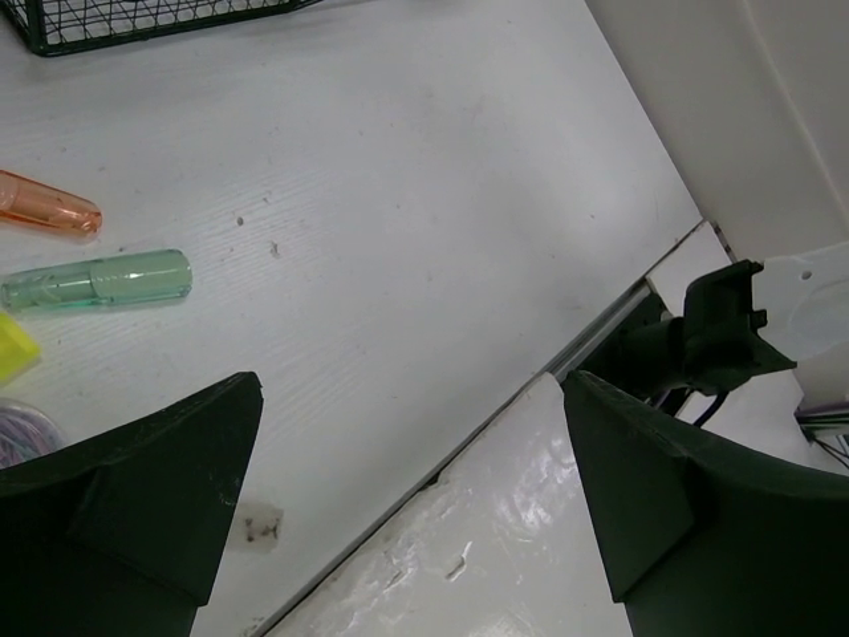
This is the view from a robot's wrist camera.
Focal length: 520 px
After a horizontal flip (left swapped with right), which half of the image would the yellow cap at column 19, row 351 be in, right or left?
right
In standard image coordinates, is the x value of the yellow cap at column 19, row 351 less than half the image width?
yes
